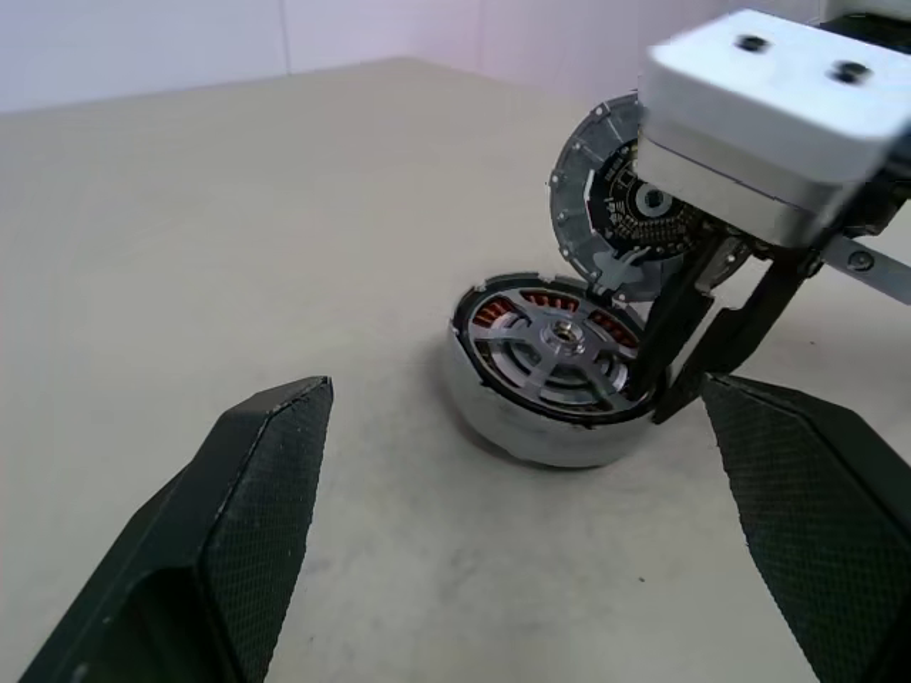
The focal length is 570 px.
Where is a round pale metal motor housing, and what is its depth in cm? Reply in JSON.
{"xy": [538, 355], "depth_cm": 20.7}
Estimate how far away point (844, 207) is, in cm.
13.6
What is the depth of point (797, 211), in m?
0.11
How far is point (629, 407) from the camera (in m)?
0.20
